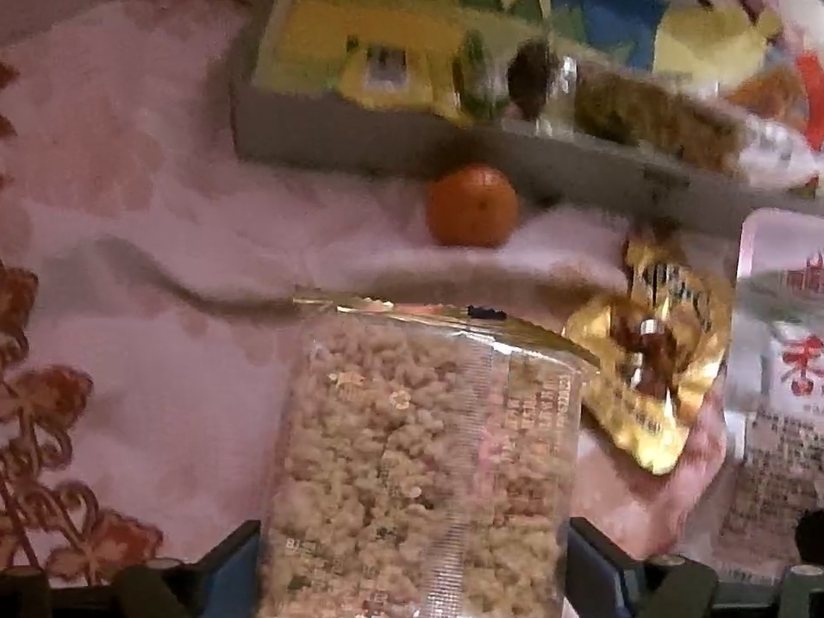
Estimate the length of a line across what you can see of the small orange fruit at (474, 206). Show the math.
Real size ≈ 3.6 cm
Edge pixels: (425, 206), (520, 206)
Size in the image = 520 - 425 = 95 px
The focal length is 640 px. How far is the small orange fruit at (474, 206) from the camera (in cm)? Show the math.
Depth = focal length * real size / size in the image = 640 * 3.6 / 95 = 24.3 cm
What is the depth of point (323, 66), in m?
0.294
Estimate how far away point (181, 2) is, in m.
0.298
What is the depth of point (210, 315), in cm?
19.9
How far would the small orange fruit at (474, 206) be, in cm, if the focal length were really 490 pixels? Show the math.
Depth = focal length * real size / size in the image = 490 * 3.6 / 95 = 18.6 cm
